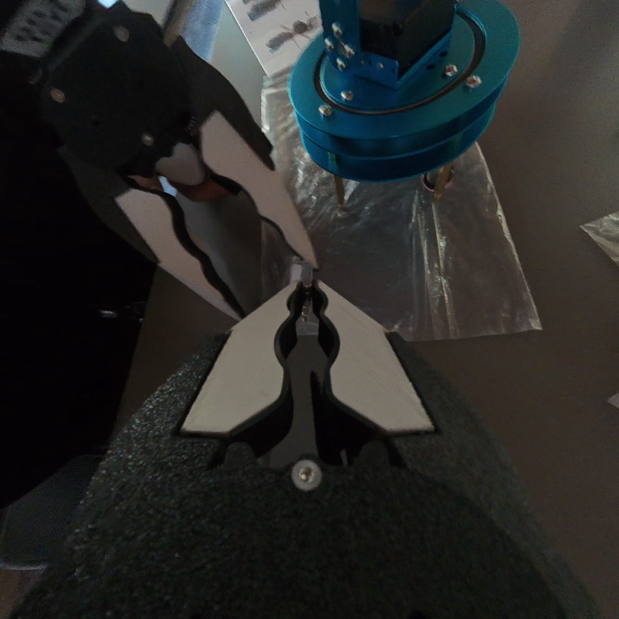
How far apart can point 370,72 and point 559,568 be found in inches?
7.59

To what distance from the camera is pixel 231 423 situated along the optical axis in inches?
2.56

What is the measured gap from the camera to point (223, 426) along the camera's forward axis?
2.54 inches

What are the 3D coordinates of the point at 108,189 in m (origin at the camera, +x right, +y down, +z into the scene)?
(-0.113, -0.068, 0.146)

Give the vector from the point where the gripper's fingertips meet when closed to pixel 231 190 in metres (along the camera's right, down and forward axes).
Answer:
(-0.053, -0.066, 0.026)

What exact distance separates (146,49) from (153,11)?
9.537 ft

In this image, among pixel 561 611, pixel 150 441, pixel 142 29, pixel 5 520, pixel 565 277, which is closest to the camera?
pixel 561 611

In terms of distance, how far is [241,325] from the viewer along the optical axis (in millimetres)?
99

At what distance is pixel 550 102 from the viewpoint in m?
0.197

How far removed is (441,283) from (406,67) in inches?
4.67

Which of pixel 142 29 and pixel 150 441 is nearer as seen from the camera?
pixel 150 441

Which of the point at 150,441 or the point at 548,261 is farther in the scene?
the point at 548,261

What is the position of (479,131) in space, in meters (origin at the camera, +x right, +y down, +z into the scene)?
(0.096, -0.100, 0.146)

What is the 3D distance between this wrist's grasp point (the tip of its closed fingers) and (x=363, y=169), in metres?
0.075

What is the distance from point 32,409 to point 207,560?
0.927ft

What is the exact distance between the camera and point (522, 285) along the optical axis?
0.160 metres

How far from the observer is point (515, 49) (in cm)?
12.6

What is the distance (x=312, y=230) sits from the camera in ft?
0.688

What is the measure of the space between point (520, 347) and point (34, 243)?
0.355 metres

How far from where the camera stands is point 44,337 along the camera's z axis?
22.0 cm

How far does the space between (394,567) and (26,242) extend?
0.987 ft

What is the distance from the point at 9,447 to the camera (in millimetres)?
206

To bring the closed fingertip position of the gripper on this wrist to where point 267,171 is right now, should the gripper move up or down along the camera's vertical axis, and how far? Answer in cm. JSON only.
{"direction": "up", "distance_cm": 6.3}

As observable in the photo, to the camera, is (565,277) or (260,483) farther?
(565,277)

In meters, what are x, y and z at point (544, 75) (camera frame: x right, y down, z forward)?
(0.186, -0.185, 0.205)

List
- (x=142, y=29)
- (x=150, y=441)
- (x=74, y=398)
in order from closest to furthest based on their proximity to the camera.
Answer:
(x=150, y=441), (x=142, y=29), (x=74, y=398)

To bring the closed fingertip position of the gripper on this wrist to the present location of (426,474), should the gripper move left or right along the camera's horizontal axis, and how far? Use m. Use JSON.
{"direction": "right", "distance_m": 0.026}
